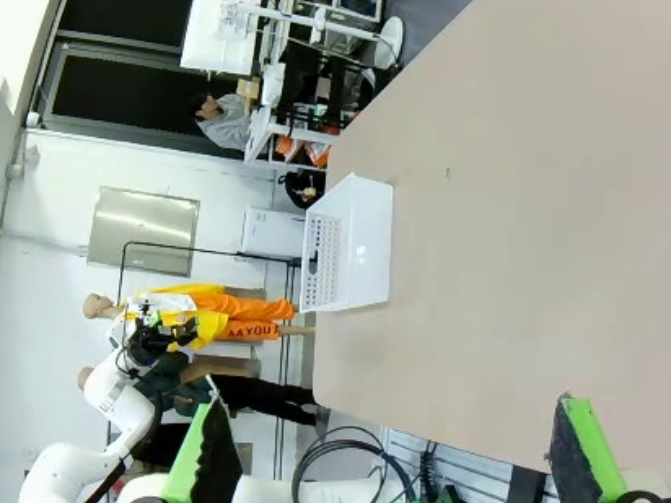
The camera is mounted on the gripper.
- estimated depth of the surface at (x=508, y=402): 0.58m
- the surface at (x=26, y=113) / the surface at (x=508, y=402) distance: 4.65m
- the surface at (x=448, y=240) to the surface at (x=36, y=18) straight line: 4.45m
- Euclidean the surface at (x=8, y=139)–the surface at (x=87, y=308): 1.46m
